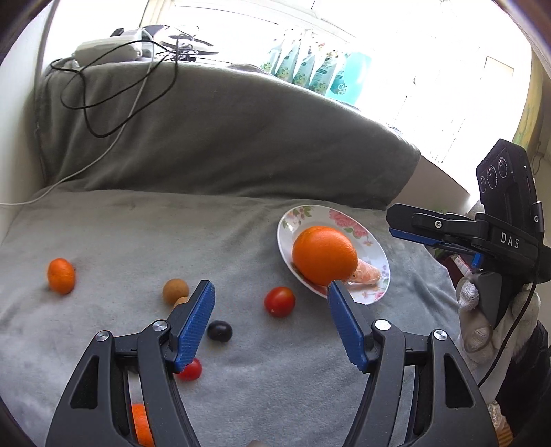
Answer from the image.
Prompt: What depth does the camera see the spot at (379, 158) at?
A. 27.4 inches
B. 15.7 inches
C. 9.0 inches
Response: B

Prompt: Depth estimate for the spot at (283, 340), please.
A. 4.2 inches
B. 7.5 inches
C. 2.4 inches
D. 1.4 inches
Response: B

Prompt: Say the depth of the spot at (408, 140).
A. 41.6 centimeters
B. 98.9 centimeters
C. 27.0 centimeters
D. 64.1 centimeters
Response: A

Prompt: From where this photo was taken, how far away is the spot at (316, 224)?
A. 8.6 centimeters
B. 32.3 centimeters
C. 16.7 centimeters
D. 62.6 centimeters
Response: B

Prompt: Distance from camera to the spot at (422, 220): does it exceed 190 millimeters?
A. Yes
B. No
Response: B

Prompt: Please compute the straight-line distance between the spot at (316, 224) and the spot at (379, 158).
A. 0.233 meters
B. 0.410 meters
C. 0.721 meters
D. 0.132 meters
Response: A

